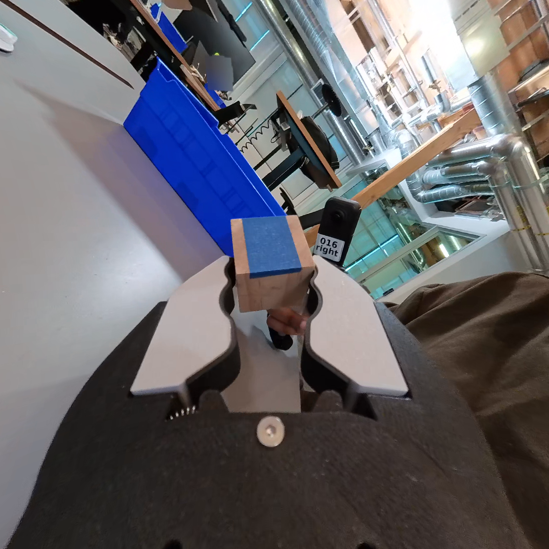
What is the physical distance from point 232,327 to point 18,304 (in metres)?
0.117

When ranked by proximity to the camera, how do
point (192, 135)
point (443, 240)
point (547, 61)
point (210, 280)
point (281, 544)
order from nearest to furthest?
point (281, 544) → point (210, 280) → point (192, 135) → point (547, 61) → point (443, 240)

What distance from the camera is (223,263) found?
0.116m

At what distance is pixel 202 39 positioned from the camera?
15.790ft

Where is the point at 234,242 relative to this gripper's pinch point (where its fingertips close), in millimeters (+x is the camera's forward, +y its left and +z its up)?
(-26, 19, 7)

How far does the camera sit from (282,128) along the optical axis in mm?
1799

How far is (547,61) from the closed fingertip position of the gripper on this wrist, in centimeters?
384.7

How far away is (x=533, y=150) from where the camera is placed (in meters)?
2.461

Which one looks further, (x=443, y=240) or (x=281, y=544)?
(x=443, y=240)

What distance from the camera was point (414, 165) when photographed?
2650mm

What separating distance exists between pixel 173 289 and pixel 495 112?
314.4cm

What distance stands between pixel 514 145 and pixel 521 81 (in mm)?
1026

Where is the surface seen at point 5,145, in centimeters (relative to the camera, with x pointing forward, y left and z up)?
(16.2, 18.8, 9.0)

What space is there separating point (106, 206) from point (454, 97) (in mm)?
3532

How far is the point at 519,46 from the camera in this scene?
221.2cm

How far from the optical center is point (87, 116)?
0.275m

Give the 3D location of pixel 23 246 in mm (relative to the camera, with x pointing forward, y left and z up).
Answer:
(132, 144, 16)

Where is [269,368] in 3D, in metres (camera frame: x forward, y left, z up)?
(0.272, 0.006, -0.111)

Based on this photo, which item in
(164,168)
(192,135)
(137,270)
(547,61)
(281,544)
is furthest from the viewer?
(547,61)

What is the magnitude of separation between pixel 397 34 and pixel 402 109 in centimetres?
96.3

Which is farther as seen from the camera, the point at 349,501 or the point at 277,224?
the point at 277,224

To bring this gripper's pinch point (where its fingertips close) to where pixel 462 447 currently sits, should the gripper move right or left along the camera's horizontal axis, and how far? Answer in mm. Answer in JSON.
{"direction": "right", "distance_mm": 43}

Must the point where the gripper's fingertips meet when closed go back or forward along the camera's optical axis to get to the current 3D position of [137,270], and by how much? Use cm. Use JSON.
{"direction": "forward", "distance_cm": 4.8}

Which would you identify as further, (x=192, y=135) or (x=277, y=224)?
(x=192, y=135)

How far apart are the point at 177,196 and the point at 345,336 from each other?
0.357 meters

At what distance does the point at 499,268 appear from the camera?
2731 mm

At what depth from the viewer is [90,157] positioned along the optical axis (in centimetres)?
23.3
